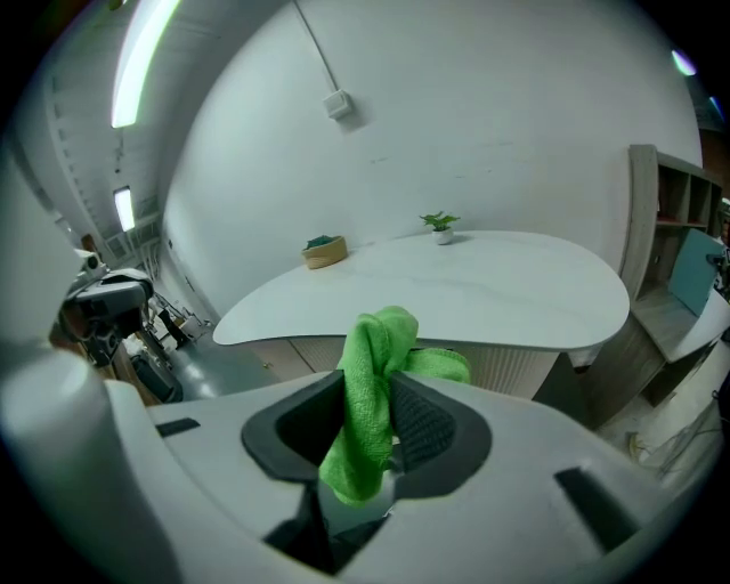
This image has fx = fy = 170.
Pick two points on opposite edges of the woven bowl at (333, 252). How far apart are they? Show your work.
Physical size: about 18.5 cm
Opposite edges: (306, 262), (346, 245)
Size in the image = sqrt((346 - 306)^2 + (262 - 245)^2) = 43 px
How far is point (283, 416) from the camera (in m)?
0.05
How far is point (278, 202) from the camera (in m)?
0.81
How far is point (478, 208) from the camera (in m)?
0.52
